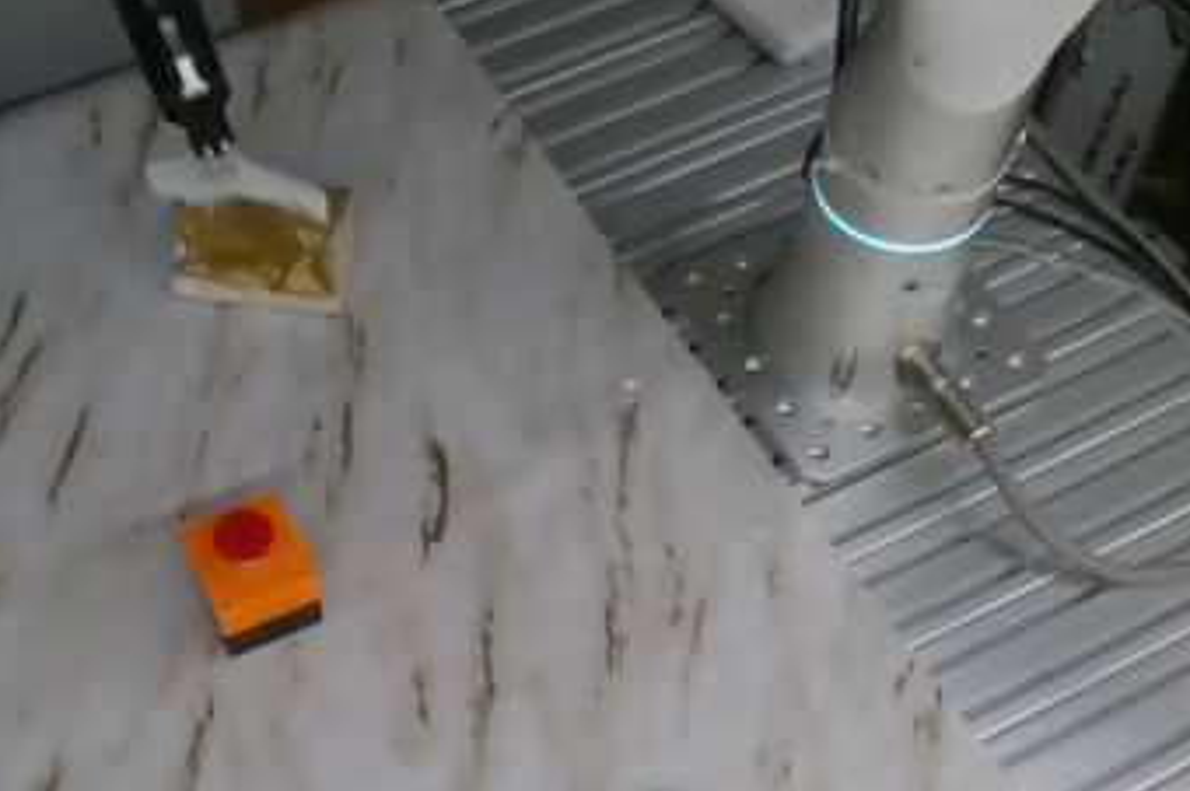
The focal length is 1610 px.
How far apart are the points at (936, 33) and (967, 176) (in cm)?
13.3
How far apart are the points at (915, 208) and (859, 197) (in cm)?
3.7
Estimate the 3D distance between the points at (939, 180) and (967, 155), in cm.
2.3
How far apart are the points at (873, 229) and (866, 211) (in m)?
0.01
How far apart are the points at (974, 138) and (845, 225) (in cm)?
11.4
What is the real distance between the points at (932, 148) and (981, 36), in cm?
9.3
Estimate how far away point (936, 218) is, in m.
1.07
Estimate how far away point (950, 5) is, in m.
0.91
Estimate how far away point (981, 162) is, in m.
1.03
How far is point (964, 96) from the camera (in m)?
0.97
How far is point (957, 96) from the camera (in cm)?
97.3
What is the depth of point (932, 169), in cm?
102.7
